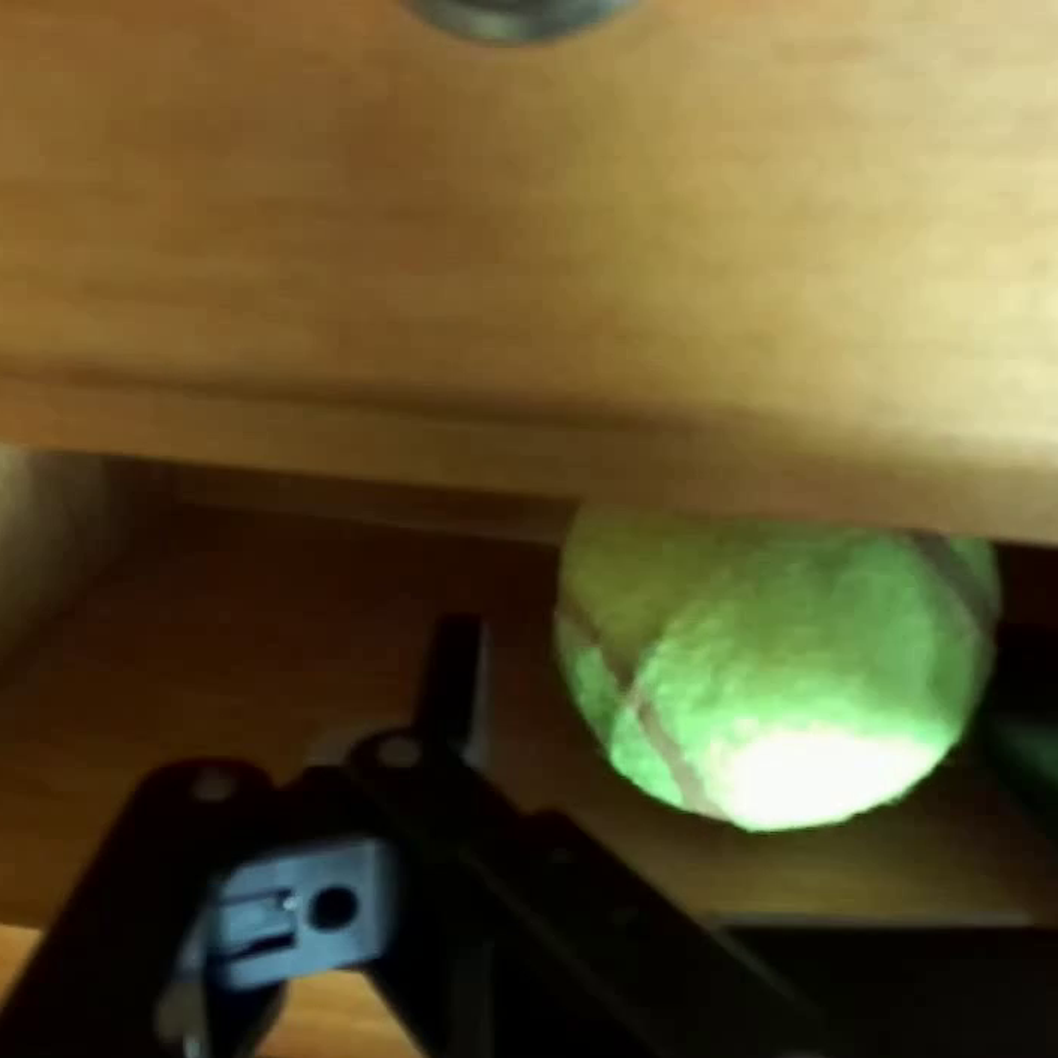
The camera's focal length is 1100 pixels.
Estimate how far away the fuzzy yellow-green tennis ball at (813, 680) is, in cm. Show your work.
True size ≈ 6.1 cm
Endpoints: (557, 659), (981, 694)
Size in pixels = √((981 − 557)² + (694 − 659)²) = 425 px
Distance = focal length × true size ÷ size in pixels = 1100 × 6.1 ÷ 425 = 15.8 cm
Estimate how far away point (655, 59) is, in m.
0.087
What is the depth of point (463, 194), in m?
0.094
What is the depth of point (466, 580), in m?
0.259
